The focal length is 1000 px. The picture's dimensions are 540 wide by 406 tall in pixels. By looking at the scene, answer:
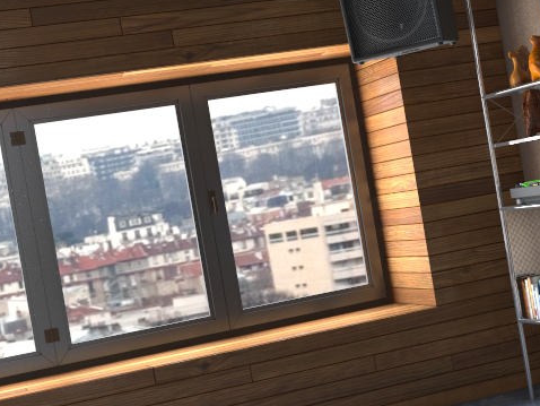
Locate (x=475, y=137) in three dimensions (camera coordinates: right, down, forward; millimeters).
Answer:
(1090, -348, 5520)

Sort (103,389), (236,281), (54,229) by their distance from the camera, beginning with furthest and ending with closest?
1. (236,281)
2. (54,229)
3. (103,389)

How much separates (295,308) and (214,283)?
495mm

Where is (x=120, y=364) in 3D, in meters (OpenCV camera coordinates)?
(-0.76, 0.82, 5.03)

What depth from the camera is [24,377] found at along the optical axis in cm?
499

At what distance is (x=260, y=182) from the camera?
5.55 metres

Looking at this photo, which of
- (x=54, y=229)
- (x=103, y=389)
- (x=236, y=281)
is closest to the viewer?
(x=103, y=389)

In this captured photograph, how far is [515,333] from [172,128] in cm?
216

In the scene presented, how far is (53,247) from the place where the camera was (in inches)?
201

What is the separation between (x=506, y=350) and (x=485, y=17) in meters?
1.79

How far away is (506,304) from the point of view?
5.53 meters

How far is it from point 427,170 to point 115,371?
1.95 meters

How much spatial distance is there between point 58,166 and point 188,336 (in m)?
1.13

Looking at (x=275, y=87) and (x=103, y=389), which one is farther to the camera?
(x=275, y=87)

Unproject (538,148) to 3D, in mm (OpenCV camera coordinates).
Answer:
(1407, -283, 5475)

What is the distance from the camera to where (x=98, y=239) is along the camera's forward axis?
5193mm

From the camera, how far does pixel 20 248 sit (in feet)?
16.5

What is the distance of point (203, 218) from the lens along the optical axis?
5.40 metres

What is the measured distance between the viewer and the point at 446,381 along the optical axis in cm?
537

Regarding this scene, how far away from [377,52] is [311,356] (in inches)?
60.5

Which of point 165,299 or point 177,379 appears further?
point 165,299

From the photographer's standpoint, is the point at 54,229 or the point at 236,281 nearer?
the point at 54,229

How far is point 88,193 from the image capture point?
519 cm
